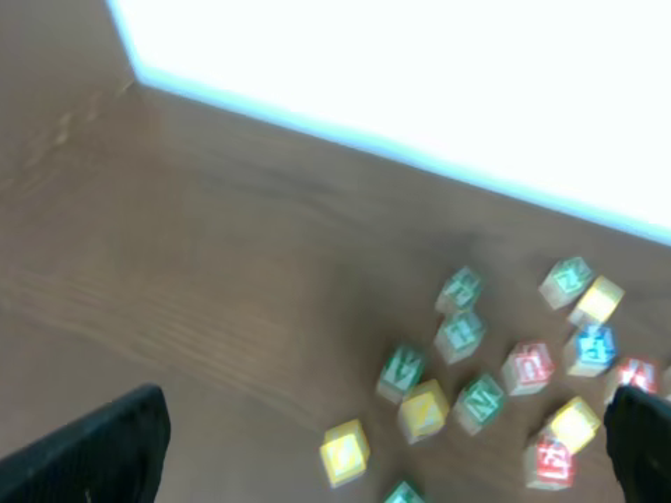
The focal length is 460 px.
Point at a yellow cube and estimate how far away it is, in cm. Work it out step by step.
Location: (422, 411)
Endpoints: (412, 391), (434, 434)
Apparent size = √((434 − 412)² + (434 − 391)²) = 48 px
Actual size ≈ 4.0 cm
Depth = focal length × actual size ÷ apparent size = 460 × 4.0 ÷ 48 = 38.3 cm
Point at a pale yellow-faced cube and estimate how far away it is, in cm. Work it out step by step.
Location: (599, 302)
Endpoints: (582, 296), (610, 314)
Apparent size = √((610 − 582)² + (314 − 296)²) = 33 px
Actual size ≈ 3.3 cm
Depth = focal length × actual size ÷ apparent size = 460 × 3.3 ÷ 33 = 46.0 cm
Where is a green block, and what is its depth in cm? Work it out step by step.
Location: (484, 396)
Endpoints: (471, 385), (497, 414)
Apparent size = √((497 − 471)² + (414 − 385)²) = 39 px
Actual size ≈ 3.2 cm
Depth = focal length × actual size ÷ apparent size = 460 × 3.2 ÷ 39 = 37.7 cm
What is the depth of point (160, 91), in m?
0.64
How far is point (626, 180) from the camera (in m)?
0.52
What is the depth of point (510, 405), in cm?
43.0
